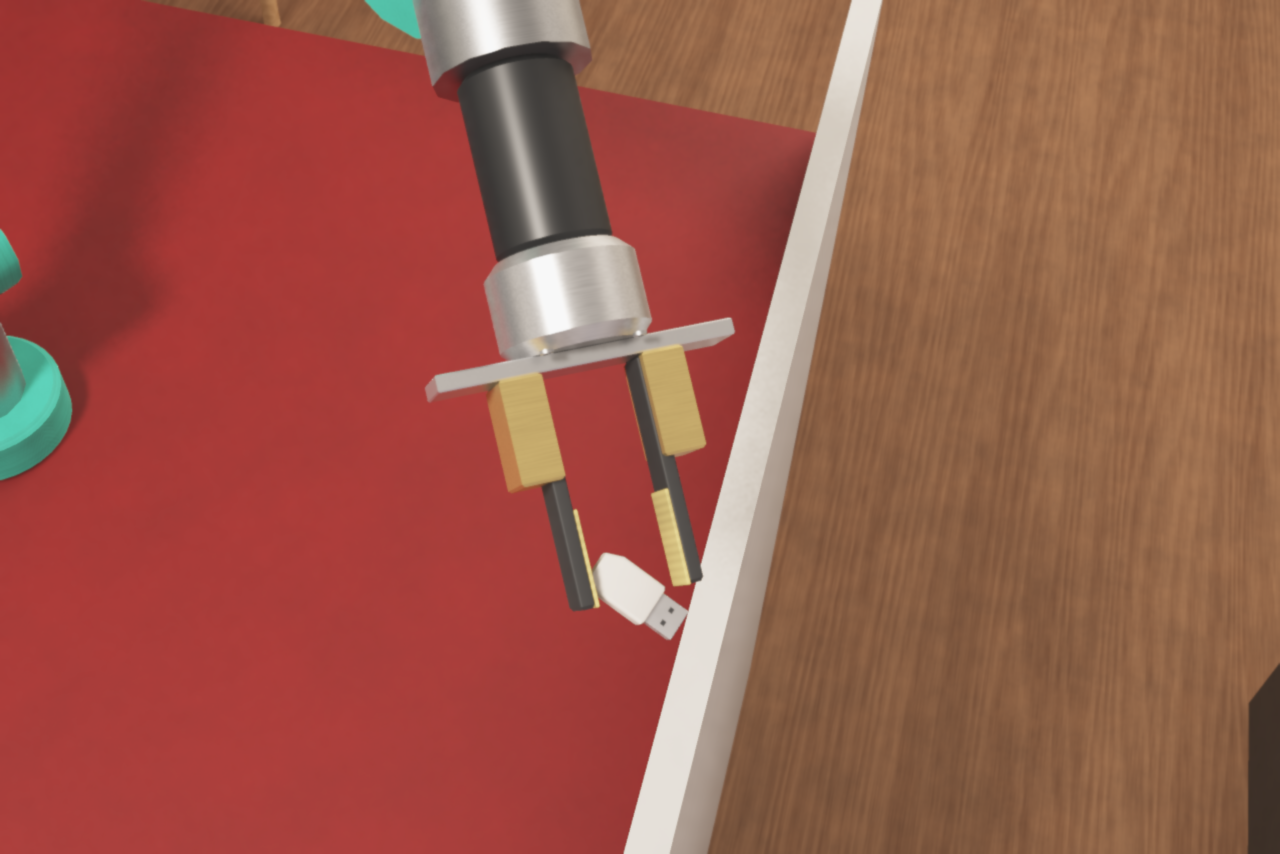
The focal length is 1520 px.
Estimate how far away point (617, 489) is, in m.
0.990
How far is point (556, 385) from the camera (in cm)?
104.1
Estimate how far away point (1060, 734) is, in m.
1.884
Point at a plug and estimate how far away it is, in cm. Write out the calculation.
Location: (636, 595)
Endpoints: (595, 565), (678, 626)
Apparent span = √((678 − 595)² + (626 − 565)²) = 103 px
True span ≈ 3.7 cm
Depth = focal length × true span ÷ apparent span = 1520 × 3.7 ÷ 103 = 54.6 cm
